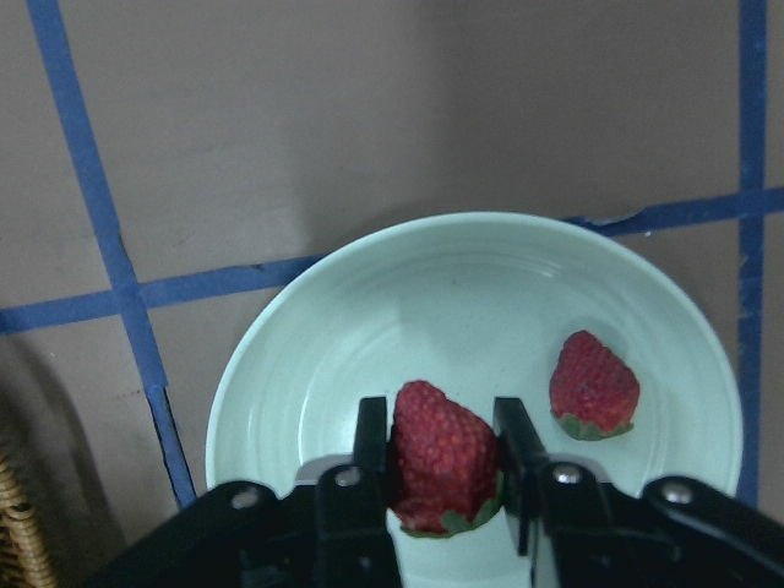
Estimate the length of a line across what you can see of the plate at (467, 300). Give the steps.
Real span ≈ 16.9 cm
Edge pixels: (232, 354), (724, 352)
Span in pixels = √((724 − 232)² + (354 − 352)²) = 492 px
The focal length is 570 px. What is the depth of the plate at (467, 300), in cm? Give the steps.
Depth = focal length × real span ÷ span in pixels = 570 × 16.9 ÷ 492 = 19.6 cm
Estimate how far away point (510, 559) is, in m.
0.244
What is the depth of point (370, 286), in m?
0.203
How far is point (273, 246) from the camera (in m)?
0.210
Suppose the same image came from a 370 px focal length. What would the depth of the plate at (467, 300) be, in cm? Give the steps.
Depth = focal length × real span ÷ span in pixels = 370 × 16.9 ÷ 492 = 12.7 cm
